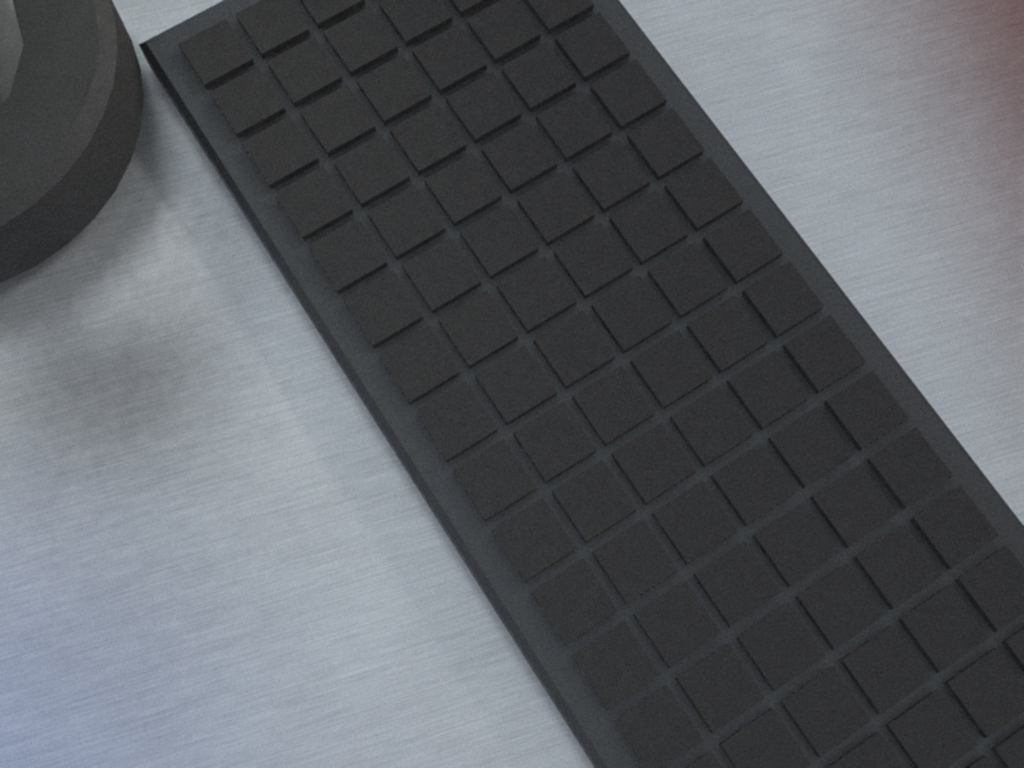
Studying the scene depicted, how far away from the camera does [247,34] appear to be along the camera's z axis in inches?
14.40

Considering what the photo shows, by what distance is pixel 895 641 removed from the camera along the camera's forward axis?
31.4 centimetres

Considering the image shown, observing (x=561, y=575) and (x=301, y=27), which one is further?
(x=301, y=27)

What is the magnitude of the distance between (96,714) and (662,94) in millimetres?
232

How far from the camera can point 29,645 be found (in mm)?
327

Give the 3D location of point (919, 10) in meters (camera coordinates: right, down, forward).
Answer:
(0.129, -0.118, 0.389)

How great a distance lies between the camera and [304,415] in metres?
0.347

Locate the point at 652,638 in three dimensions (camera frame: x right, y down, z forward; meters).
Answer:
(0.036, 0.065, 0.314)

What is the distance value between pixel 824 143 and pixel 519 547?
0.158 metres

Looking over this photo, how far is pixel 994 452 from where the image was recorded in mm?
347

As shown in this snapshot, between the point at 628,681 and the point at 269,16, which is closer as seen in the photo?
the point at 628,681

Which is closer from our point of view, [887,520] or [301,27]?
[887,520]

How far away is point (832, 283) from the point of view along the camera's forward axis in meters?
0.346

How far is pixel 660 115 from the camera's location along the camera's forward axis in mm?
358

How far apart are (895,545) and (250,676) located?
17.3 centimetres

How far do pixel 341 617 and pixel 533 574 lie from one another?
0.054m

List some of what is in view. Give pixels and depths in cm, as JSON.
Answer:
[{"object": "keyboard", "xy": [619, 382], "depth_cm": 33.4}]

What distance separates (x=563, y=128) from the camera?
35.6cm
